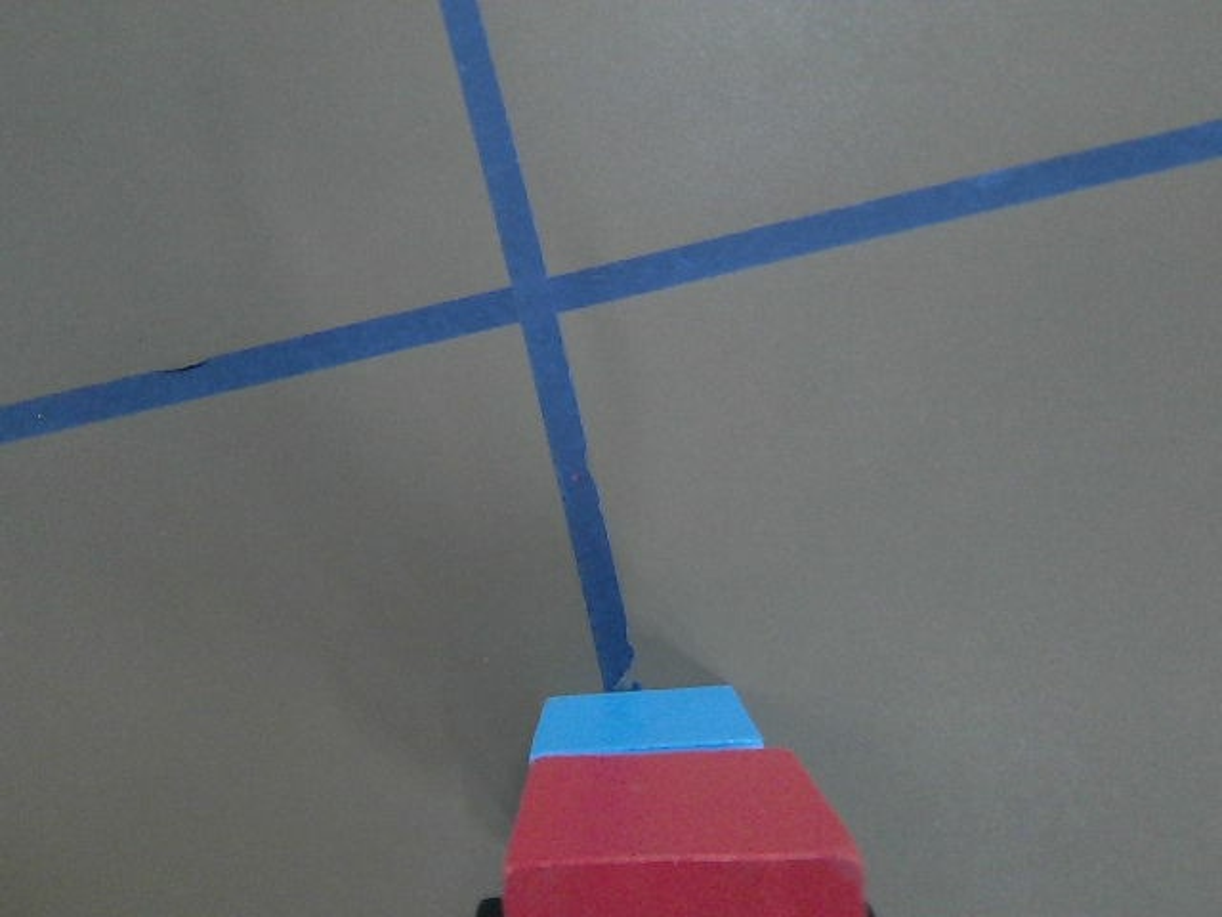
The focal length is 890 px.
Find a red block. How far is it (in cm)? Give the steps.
Location: (690, 831)
Edge pixels: (514, 832), (848, 832)
Size in pixels = 848 - 514 = 334 px
Physical size ≈ 5.1 cm
Distance = focal length × physical size / size in pixels = 890 × 5.1 / 334 = 13.6 cm
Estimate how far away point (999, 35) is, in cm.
23.5
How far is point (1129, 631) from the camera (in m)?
0.234
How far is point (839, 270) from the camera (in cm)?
23.5
